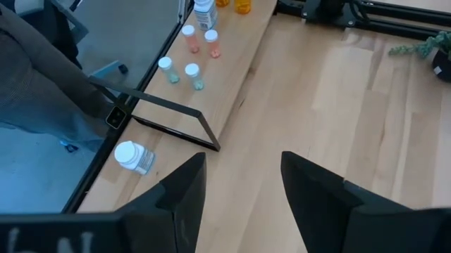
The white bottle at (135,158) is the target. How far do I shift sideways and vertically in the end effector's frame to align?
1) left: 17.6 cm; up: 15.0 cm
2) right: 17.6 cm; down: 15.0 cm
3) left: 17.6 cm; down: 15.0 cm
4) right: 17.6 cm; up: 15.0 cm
3

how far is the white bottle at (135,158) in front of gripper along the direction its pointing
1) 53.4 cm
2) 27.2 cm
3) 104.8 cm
2

